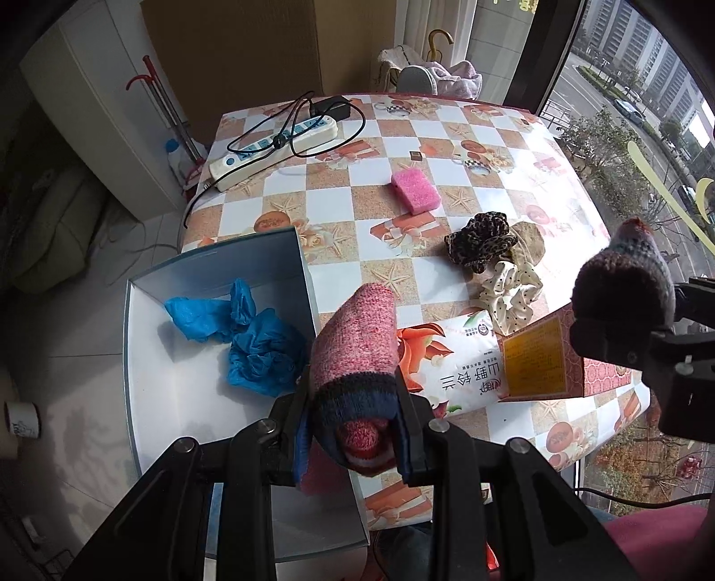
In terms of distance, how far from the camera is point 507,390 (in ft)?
0.742

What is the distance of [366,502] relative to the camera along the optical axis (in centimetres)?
24.2

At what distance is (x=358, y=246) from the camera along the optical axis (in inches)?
13.71

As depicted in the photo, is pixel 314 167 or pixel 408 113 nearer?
pixel 314 167

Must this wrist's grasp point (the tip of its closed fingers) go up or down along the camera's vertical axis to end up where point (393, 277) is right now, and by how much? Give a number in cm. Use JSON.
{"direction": "up", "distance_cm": 6.8}

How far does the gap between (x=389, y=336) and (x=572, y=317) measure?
6.95 inches

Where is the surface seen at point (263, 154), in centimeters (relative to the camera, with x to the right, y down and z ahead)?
(-13.8, -23.7, 37.3)

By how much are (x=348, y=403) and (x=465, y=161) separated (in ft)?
1.558

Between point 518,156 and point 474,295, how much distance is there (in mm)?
349

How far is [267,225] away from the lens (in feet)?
1.190

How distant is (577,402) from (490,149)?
46.4cm

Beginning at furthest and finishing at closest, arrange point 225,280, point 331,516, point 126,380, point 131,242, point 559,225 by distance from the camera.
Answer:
1. point 131,242
2. point 559,225
3. point 225,280
4. point 331,516
5. point 126,380

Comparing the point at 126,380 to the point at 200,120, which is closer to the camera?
the point at 126,380

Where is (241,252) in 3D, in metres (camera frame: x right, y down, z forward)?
(-0.110, -0.053, 0.260)

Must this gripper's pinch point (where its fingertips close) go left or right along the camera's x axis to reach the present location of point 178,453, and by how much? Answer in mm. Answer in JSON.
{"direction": "left", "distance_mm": 50}

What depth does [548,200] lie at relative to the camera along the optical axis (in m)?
0.382

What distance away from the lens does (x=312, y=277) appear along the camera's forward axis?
335mm

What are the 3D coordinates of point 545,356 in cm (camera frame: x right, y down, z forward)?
(17.6, 4.7, 20.0)

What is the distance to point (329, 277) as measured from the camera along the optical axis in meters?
0.335

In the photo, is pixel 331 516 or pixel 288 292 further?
pixel 288 292

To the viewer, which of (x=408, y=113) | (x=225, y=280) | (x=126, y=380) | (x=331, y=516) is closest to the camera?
(x=126, y=380)

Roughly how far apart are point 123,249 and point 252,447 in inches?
58.81

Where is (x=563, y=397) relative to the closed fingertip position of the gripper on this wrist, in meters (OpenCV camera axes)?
(0.176, 0.042, 0.036)

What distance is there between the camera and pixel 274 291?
1.066ft

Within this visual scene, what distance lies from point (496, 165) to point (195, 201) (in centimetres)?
52.8

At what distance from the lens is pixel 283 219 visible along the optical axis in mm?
365

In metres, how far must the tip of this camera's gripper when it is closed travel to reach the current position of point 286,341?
0.147
